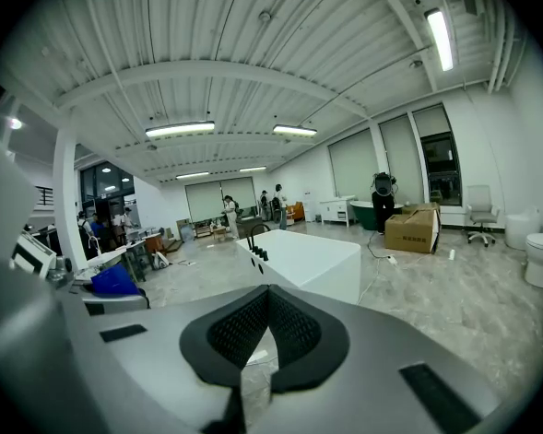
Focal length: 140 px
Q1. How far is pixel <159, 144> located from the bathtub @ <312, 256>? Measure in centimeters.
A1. About 373.3 centimeters.

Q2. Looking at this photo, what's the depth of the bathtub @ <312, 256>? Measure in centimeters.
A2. It's roughly 107.8 centimeters from the lens.

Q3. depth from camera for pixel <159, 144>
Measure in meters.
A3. Estimated at 2.442 meters.

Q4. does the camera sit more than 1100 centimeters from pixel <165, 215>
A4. nope

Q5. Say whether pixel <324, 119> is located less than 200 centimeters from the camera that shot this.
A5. nope

